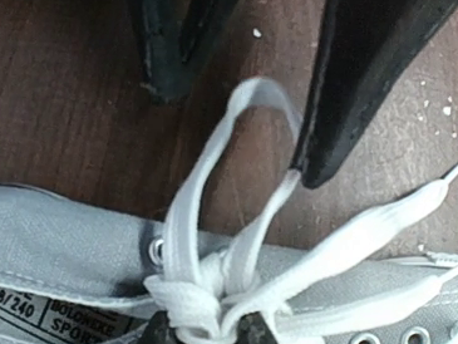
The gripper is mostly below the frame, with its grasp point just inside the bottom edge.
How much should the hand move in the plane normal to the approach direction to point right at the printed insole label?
3.7 cm left, 0.2 cm up
